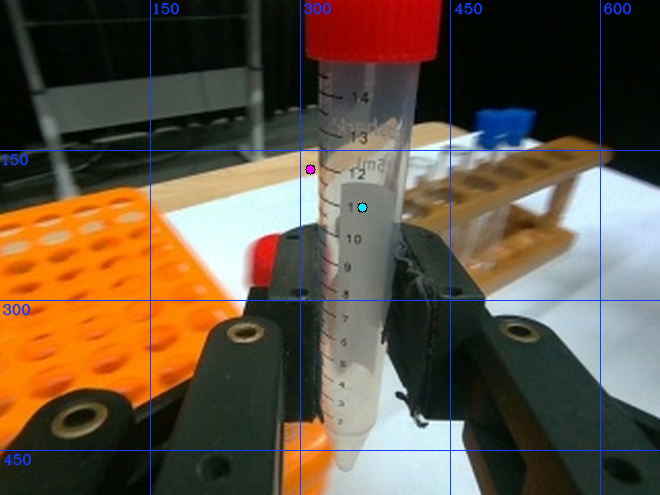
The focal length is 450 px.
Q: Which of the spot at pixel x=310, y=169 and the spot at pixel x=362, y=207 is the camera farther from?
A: The spot at pixel x=310, y=169
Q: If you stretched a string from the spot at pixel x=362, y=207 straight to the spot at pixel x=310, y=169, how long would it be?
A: Around 18 inches
